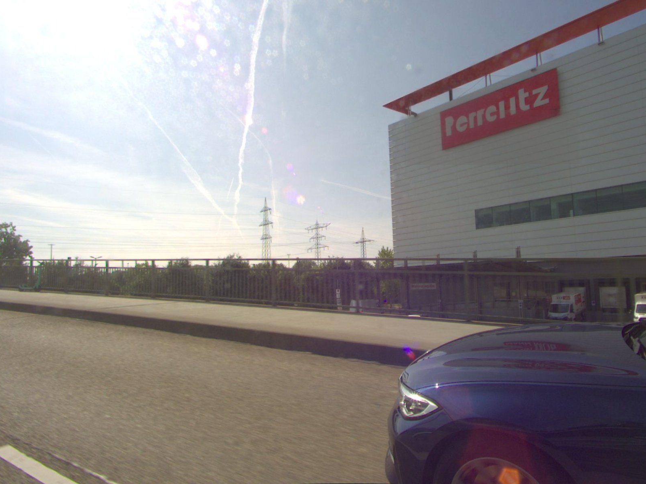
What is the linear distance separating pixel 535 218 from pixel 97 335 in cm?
4609

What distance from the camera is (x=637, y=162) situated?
3637 centimetres

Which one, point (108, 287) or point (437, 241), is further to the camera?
point (437, 241)

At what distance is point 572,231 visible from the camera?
4034cm

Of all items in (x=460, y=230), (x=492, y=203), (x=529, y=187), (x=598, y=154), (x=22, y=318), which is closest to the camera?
(x=22, y=318)

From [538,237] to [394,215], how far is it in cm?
2087

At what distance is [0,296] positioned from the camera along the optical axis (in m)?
12.8

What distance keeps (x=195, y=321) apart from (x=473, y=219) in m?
46.7

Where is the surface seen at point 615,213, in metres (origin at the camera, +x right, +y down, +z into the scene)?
(28.99, -2.70, 37.47)

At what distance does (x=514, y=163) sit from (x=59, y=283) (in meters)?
45.1

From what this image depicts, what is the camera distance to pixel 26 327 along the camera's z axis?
337 inches

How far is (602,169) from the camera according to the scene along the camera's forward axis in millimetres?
38556

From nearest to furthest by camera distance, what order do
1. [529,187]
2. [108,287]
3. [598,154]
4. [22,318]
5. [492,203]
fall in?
[22,318] → [108,287] → [598,154] → [529,187] → [492,203]

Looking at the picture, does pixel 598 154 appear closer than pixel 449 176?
Yes

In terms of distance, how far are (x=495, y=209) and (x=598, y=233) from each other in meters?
11.4

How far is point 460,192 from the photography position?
1989 inches

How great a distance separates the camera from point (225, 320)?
768 centimetres

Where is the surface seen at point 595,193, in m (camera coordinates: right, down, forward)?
(28.52, -4.86, 39.80)

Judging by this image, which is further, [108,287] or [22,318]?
[108,287]

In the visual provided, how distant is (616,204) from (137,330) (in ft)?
146

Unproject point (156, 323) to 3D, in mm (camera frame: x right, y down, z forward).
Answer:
(-3282, 1565, 8069)

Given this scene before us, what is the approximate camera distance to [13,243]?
78.8 meters

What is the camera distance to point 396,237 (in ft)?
190
